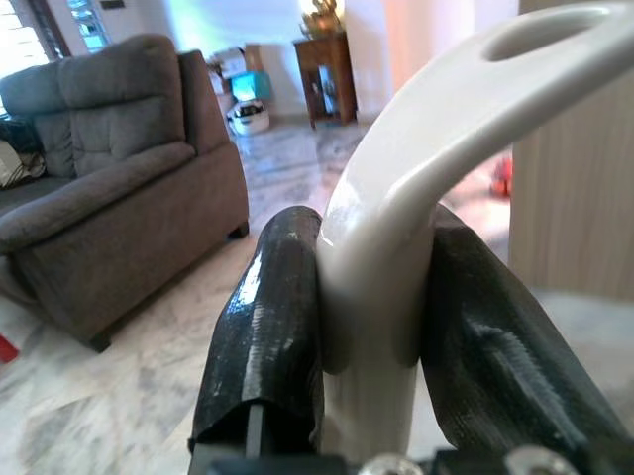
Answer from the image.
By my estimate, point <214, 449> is 0.081 m from the camera.
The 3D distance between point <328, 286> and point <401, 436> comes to 0.060 m.
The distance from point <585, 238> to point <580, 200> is 0.115 m.
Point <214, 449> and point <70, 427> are 1.349 m apart.
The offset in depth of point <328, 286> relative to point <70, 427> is -1.057 m.
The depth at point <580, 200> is 1.010 m.
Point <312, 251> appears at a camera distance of 0.078 m.
